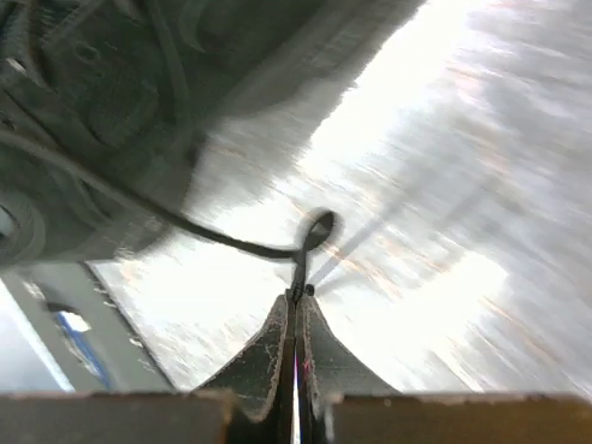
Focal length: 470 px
The distance from the camera to the spot at x=131, y=323 is 32 centimetres.
The spot at x=414, y=345 appears at a camera distance of 20 centimetres.
The actual distance between the spot at x=78, y=117 and the spot at x=472, y=132 is close to 13 centimetres.
The distance of the spot at x=131, y=323 from the spot at x=414, y=345 is about 20 centimetres.
Between the spot at x=348, y=341 and the spot at x=183, y=237, the distance is 11 centimetres.
In the comparison between the spot at x=472, y=132 and the spot at x=183, y=237, the closer to the camera is the spot at x=472, y=132.
